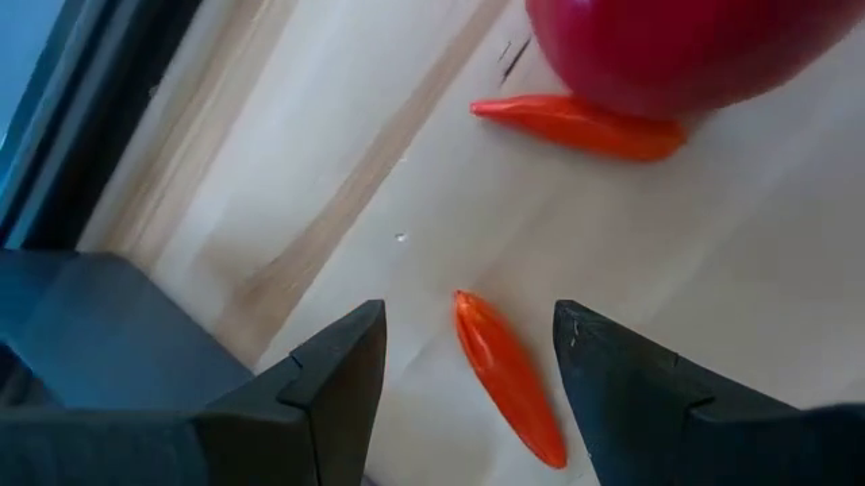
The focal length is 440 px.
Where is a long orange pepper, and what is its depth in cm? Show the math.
Location: (496, 355)
Edge pixels: (488, 392), (531, 366)
Size in the image = √((531 − 488)² + (392 − 366)²) = 50 px
Real size ≈ 1.4 cm
Distance from the camera = focal length × real size / size in the image = 440 × 1.4 / 50 = 12.3 cm
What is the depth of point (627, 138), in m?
0.11
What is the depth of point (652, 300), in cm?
12.0
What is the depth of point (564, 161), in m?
0.12
